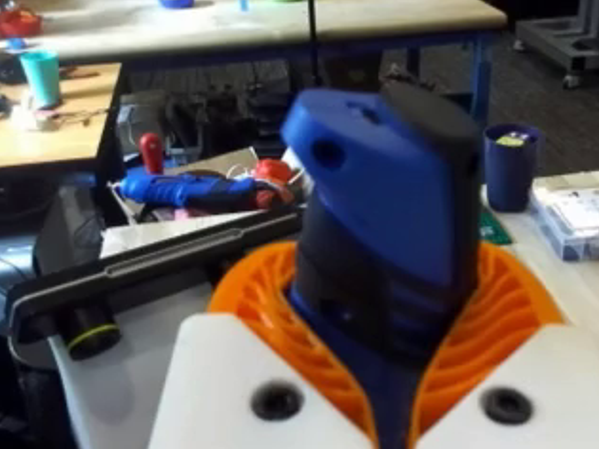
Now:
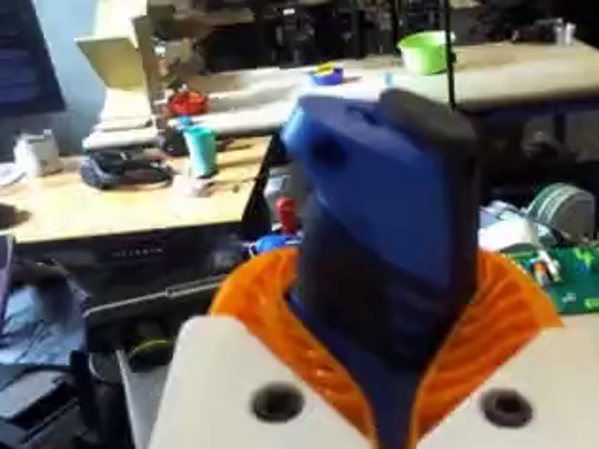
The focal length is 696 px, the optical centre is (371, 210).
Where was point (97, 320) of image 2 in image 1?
[32, 308]
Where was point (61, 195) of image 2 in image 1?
out of view
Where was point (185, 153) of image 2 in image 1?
[22, 80]
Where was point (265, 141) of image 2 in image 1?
[114, 69]
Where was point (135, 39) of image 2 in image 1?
out of view
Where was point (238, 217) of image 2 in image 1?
[92, 154]
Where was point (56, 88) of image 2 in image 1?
out of view
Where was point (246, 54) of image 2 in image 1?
out of view
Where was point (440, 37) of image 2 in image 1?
out of view
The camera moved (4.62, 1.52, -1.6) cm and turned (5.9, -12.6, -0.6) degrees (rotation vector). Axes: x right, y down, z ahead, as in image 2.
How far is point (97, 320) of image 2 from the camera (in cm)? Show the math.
Same point in image 1: (32, 308)
Lens distortion: small
Corrected for the turn = (32, 308) rotated by (-5.9, 12.6, 0.6) degrees = (200, 370)
Parallax in x = 200 - 97 = 103 px
Pixels from centre = 200 - 371 = -171 px
Depth = (focal length × move right - pixels from centre × move ahead) / parallax = (696 × 4.62 - (-171) × (-1.6)) / 103 = (3215.52 - 273.6) / 103 = 2941.92 / 103 = 28.6 cm
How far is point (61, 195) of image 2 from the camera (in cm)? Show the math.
Same point in image 1: out of view, so can't triangulate
Depth by eye ≈ 172.6 cm
